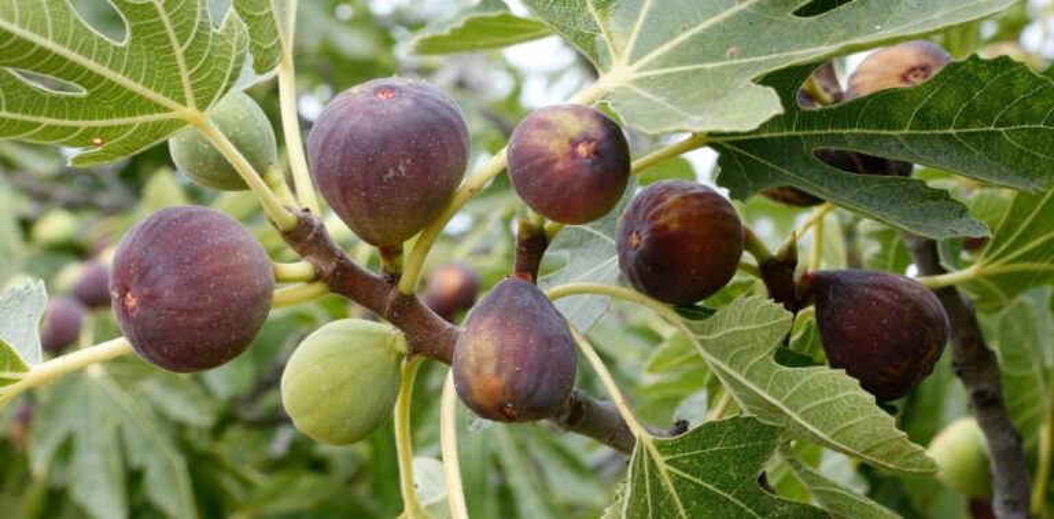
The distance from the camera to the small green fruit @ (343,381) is 56.0 cm.
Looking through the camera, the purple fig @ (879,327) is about 55.8 cm away.
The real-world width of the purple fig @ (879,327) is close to 4.9 cm.
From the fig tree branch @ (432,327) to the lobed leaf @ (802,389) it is 11.6 cm.
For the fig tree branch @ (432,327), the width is 1.4 cm.
